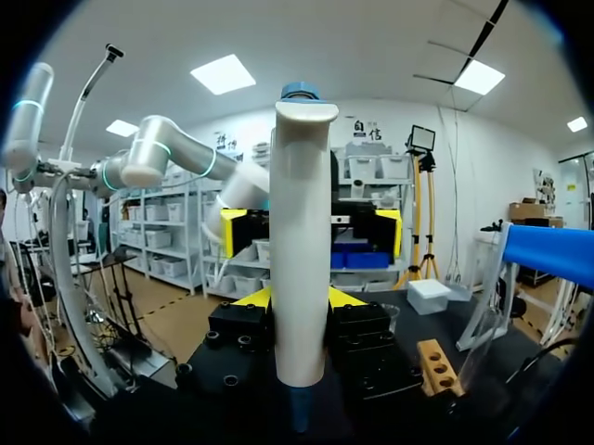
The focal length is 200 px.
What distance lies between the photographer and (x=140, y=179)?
36.2 cm

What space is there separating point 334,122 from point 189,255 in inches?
99.90

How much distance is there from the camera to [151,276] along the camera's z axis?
2541mm

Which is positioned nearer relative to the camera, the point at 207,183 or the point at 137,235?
the point at 207,183

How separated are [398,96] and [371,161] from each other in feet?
4.260

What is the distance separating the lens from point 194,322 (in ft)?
5.004

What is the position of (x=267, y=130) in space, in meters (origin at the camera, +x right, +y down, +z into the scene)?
(-0.461, -1.200, 2.524)

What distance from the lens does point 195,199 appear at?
8.653 feet

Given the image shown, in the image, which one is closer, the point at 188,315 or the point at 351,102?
the point at 188,315

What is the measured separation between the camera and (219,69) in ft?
5.018

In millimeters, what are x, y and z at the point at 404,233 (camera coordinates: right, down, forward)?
(1211, 198, 2068)

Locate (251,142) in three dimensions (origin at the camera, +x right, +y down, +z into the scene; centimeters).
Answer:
(-68.8, -104.4, 257.0)

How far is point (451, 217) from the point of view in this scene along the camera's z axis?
200.3cm

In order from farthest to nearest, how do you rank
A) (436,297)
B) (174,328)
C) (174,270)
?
(174,270)
(174,328)
(436,297)

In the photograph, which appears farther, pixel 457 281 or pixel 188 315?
pixel 457 281

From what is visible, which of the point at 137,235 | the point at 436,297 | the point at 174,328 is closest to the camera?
the point at 436,297

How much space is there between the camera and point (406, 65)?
140.2 centimetres

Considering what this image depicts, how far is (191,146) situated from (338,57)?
188.0 centimetres

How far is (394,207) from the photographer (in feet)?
5.492

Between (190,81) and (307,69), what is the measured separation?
1.411 m

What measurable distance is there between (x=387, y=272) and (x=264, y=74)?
2.696m

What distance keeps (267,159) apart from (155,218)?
200.6cm

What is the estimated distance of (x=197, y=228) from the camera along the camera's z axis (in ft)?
8.555
